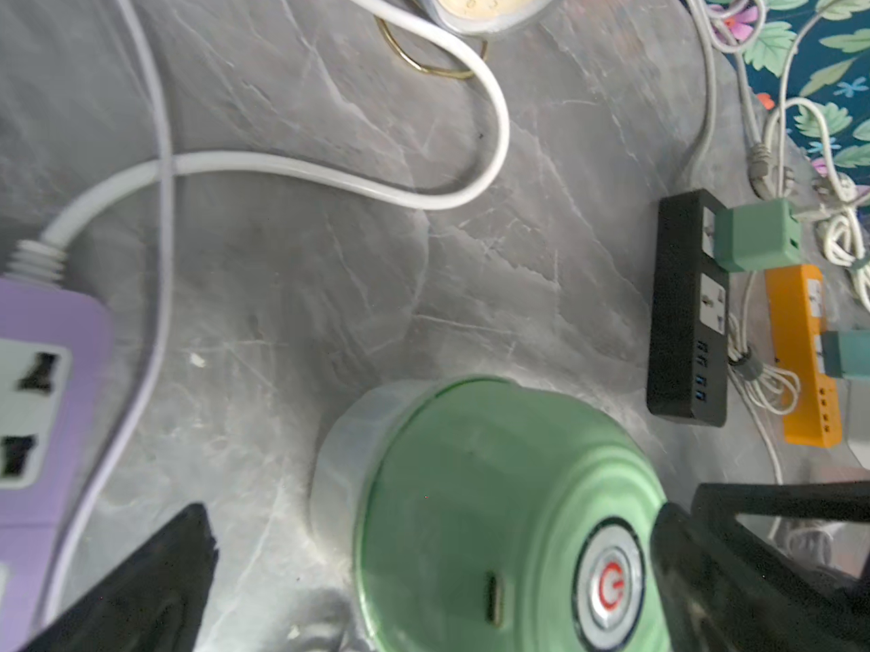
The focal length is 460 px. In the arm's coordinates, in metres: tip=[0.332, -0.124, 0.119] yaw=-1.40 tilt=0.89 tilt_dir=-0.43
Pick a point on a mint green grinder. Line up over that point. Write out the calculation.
Mint green grinder: at (501, 529)
Going straight down, the gripper lands at: (286, 459)
Error right in the image ~ 0.018 m
Error up in the image ~ -0.004 m
Image right, in the arm's axes = (cos(yaw), sin(yaw)) = (cos(-1.40), sin(-1.40)) = (0.170, -0.985)
Image up, in the arm's axes = (-sin(yaw), cos(yaw)) = (0.985, 0.170)
Move = error right * image right + error up * image up = 0.018 * (0.170, -0.985) + (-0.004) * (0.985, 0.170) = (-0.001, -0.018) m
New position = tip + move = (0.332, -0.124) + (-0.001, -0.018) = (0.331, -0.142) m
Distance to move = sqrt((-0.001)**2 + (-0.018)**2) = 0.018 m
Lined up before moving (within 0.02 m)? 0.018 < 0.02, so yes
